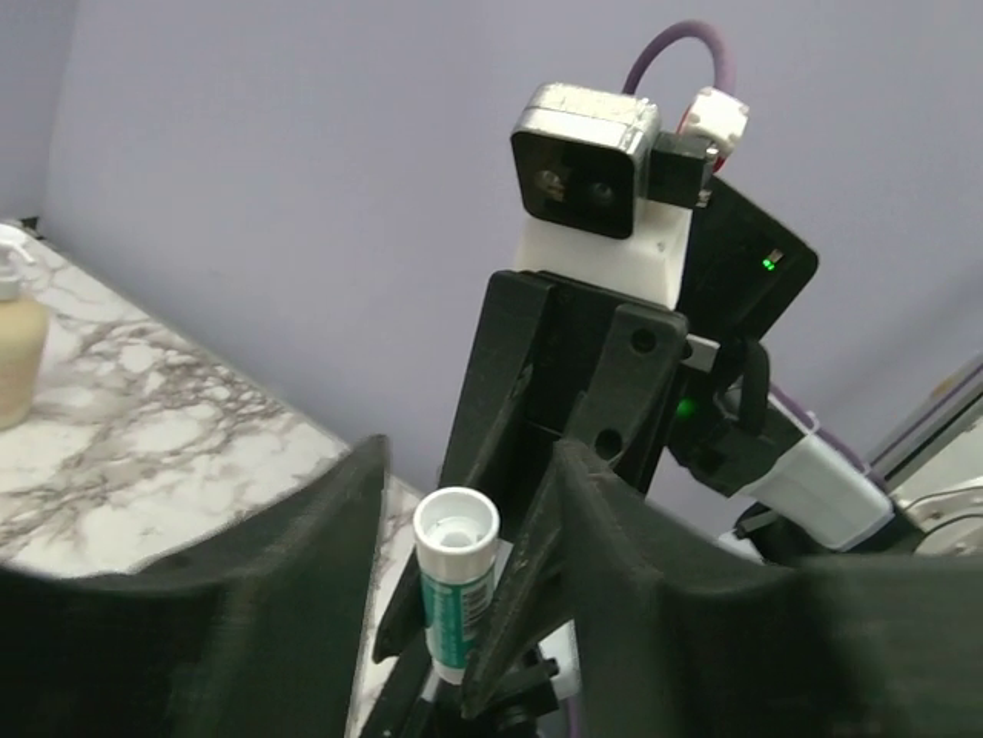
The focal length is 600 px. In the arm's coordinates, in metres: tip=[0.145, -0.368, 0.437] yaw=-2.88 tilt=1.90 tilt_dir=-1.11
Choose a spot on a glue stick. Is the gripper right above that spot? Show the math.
Glue stick: pixel (455, 521)
Where the gripper would land: (402, 555)
Gap right in the image ≈ 0.001 m
Gap up in the image ≈ -0.014 m (measured in the arm's xy plane; from this camera angle, the point appears above the landing spot)
Image right, in the arm's axes = (cos(yaw), sin(yaw)) = (cos(-2.88), sin(-2.88)) = (-0.966, -0.259)
Image up, in the arm's axes = (-sin(yaw), cos(yaw)) = (0.259, -0.966)
Move = gap right × image right + gap up × image up = 0.001 × (-0.966, -0.259) + (-0.014) × (0.259, -0.966) = (-0.005, 0.013) m
New position = tip + move = (0.145, -0.368) + (-0.005, 0.013) = (0.140, -0.355) m
Distance to move = √((-0.005)² + 0.013²) = 0.014 m
Lined up (within 0.02 m)? 0.014 < 0.02, so yes
